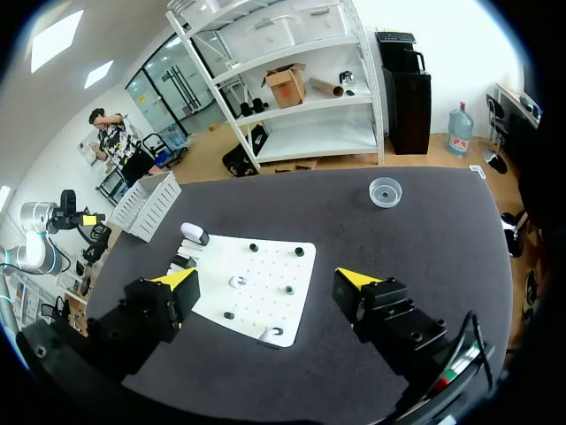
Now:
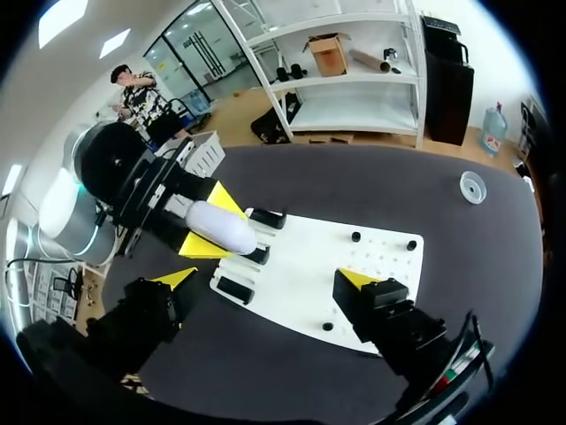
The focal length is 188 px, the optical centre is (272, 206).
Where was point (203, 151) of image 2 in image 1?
[162, 188]
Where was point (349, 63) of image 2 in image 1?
[308, 91]
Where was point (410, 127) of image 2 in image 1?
[370, 145]
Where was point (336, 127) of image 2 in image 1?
[299, 154]
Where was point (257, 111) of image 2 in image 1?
[230, 144]
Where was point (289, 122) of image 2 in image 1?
[256, 154]
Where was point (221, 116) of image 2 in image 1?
[197, 150]
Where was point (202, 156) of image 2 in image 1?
[161, 192]
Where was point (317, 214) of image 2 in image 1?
[233, 233]
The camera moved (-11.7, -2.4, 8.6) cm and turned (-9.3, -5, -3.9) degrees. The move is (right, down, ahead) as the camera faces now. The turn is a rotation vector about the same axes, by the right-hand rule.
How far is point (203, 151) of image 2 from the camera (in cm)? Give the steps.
Match in image 1: (162, 188)
Lens distortion: too large to triangulate
Depth by eye ≈ 43.5 cm
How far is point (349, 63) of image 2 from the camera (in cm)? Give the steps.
Match in image 1: (308, 91)
Lens distortion: too large to triangulate
Depth by eye ≈ 102.2 cm
